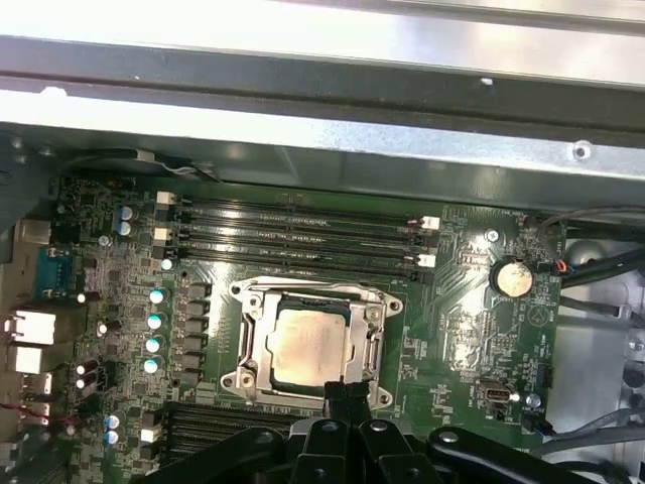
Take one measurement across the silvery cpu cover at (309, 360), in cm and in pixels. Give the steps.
True size ≈ 7.5 cm
Edge pixels: (306, 406), (316, 280)
Size in pixels = √((316 − 306)² + (406 − 280)²) = 126 px
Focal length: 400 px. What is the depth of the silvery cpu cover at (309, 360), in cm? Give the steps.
Depth = focal length × true size ÷ size in pixels = 400 × 7.5 ÷ 126 = 23.8 cm
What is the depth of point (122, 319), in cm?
24.0
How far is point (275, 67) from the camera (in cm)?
8.6
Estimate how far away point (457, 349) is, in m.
0.235
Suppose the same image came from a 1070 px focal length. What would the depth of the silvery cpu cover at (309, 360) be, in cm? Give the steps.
Depth = focal length × true size ÷ size in pixels = 1070 × 7.5 ÷ 126 = 63.7 cm
